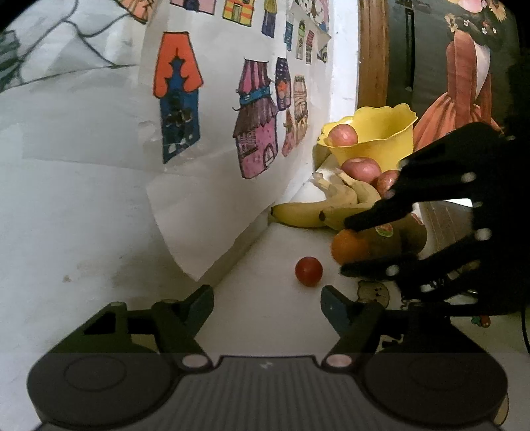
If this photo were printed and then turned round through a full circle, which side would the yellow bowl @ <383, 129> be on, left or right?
right
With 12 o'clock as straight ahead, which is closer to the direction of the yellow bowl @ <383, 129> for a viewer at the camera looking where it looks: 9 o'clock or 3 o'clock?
3 o'clock
